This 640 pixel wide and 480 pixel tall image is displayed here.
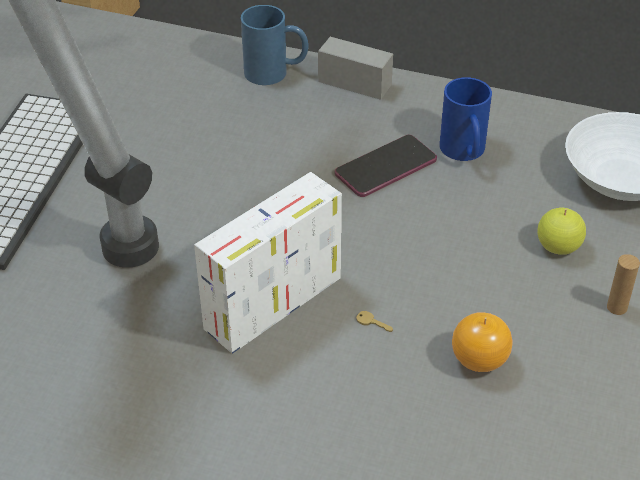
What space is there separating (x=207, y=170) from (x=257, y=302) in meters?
0.339

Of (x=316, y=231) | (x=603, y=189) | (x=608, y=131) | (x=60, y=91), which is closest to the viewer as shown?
(x=60, y=91)

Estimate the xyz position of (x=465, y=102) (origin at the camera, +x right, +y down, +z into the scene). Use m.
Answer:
(0.218, -0.206, 1.726)

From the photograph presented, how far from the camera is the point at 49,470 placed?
133.1cm

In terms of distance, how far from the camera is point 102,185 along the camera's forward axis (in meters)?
1.475

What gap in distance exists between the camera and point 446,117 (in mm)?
1685

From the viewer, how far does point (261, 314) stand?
57.25 inches

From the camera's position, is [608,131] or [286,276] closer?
[286,276]

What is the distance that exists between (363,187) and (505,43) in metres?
1.675

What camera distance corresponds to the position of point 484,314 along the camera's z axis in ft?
4.641

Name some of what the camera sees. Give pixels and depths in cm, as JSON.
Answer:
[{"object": "phone", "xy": [385, 165], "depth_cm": 170.1}, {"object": "box", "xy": [269, 261], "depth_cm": 140.5}]

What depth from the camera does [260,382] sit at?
142.2 centimetres

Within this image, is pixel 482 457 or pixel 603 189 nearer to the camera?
pixel 482 457

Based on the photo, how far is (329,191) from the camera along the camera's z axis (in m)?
1.442

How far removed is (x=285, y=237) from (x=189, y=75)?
56.7 cm

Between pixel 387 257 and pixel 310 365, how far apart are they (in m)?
0.216

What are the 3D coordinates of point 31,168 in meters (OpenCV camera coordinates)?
(-0.421, -0.104, 1.685)

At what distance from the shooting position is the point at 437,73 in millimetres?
3110
